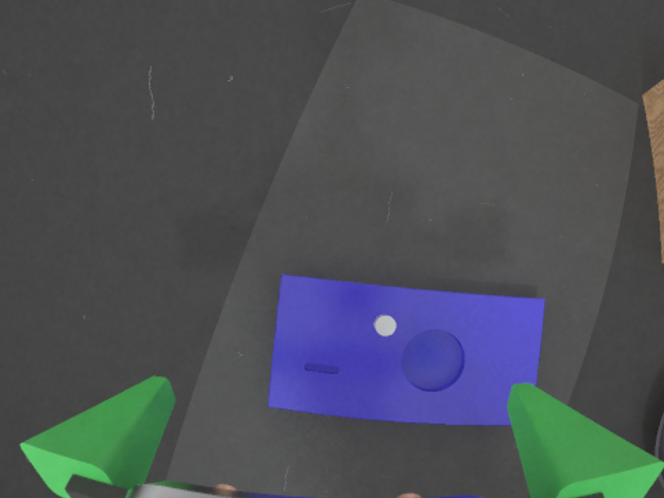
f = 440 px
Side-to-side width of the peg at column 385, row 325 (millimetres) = 10 millimetres
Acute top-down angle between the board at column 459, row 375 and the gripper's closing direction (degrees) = 6°
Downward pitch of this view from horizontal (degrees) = 84°
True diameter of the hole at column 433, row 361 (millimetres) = 33 millimetres
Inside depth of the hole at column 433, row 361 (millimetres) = 7 millimetres
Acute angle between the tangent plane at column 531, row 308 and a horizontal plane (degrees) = 0°
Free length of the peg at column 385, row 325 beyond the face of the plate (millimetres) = 13 millimetres
